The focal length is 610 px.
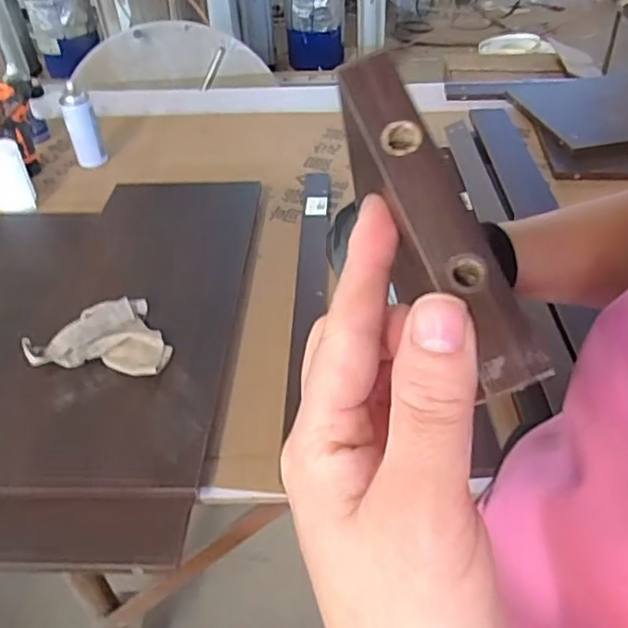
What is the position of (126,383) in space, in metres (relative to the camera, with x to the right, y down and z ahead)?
(-0.261, 0.093, 0.881)

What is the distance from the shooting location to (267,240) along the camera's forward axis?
117.2 cm

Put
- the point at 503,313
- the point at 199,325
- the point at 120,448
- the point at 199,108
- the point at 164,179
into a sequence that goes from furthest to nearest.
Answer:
the point at 199,108 > the point at 164,179 > the point at 199,325 > the point at 120,448 > the point at 503,313

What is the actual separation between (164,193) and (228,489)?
2.289ft

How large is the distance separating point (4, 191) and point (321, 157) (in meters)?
0.687

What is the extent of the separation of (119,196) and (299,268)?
0.432m

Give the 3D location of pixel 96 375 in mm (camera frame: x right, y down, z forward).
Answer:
(-307, 84, 896)

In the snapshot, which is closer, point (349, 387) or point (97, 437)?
point (349, 387)

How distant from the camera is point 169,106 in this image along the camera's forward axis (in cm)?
171.3

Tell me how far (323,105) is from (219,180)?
1.960 feet

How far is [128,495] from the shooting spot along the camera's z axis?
2.553 ft

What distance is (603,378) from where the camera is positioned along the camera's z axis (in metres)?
0.252

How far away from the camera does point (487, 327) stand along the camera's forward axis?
0.165m

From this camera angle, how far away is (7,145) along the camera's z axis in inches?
48.66

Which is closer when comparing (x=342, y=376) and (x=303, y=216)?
(x=342, y=376)

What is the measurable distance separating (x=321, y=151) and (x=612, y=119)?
0.700m

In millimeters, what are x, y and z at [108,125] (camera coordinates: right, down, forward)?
(-521, -481, 1536)

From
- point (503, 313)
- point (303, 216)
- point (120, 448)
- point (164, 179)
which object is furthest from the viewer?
point (164, 179)

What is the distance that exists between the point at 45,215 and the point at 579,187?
111.8 cm

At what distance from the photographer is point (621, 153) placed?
4.323 feet

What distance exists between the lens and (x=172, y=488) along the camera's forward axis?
2.521ft

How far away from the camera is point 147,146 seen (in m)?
1.477

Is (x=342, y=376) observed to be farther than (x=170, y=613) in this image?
No
